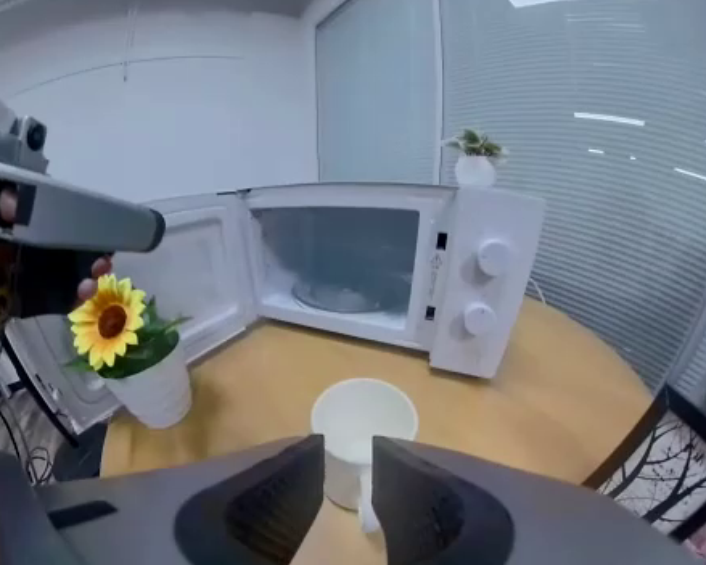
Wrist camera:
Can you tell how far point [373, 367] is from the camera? 353 mm
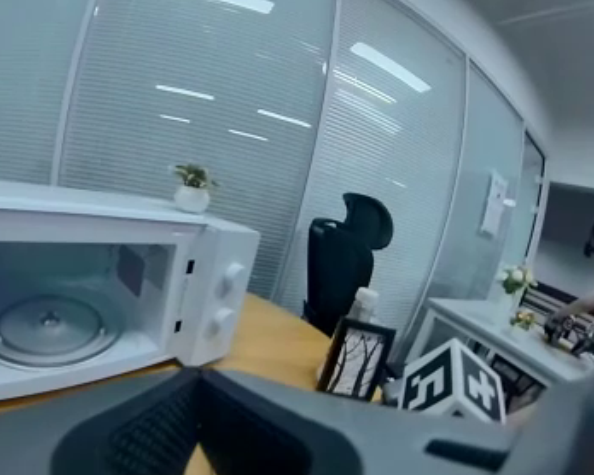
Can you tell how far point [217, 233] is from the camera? 343 mm
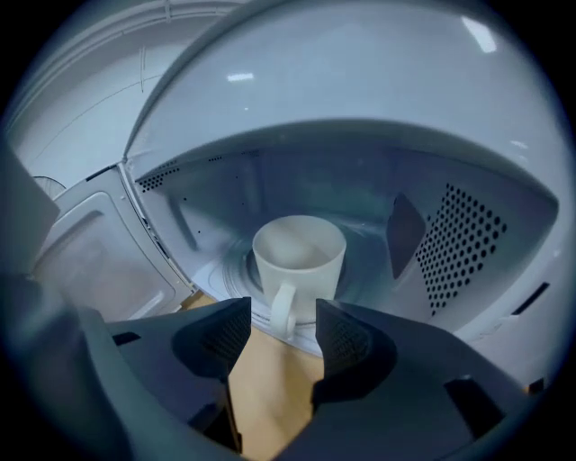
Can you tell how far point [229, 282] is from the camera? 198 mm
